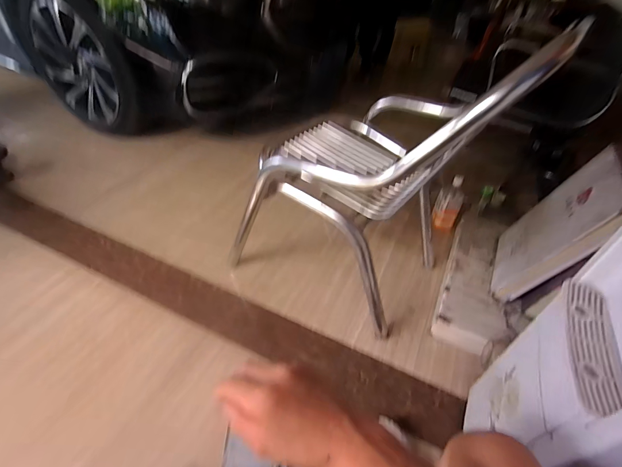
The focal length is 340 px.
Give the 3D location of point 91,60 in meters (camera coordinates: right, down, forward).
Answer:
(-0.972, -0.764, 1.491)

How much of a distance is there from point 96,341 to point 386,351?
78.8 centimetres

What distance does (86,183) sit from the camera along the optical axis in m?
1.54

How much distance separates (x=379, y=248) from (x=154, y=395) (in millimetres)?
818

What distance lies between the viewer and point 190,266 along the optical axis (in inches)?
46.10

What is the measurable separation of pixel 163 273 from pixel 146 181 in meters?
0.67

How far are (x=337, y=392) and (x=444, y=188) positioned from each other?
0.80m

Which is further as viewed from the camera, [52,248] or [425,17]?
[425,17]

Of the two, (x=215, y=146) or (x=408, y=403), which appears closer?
(x=408, y=403)

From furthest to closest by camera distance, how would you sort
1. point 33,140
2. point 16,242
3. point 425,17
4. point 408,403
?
point 425,17
point 33,140
point 16,242
point 408,403

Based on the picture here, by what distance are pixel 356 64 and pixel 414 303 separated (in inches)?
75.52

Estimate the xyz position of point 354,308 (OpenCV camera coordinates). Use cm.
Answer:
(13.6, 23.1, 103.9)

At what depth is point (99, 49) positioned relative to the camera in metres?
1.39

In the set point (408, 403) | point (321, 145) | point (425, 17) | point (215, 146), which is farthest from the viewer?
point (425, 17)

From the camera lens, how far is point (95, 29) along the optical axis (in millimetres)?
1403

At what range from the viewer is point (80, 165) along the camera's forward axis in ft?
5.31

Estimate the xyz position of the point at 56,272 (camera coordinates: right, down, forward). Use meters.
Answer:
(-0.796, 0.123, 1.053)

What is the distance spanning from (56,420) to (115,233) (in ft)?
2.31

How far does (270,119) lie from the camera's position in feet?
5.37

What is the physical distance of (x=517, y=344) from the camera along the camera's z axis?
30.96 inches

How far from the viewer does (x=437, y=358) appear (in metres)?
0.92

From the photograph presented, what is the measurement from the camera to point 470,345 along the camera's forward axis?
87.6 cm

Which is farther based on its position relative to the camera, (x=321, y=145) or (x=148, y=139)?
(x=148, y=139)
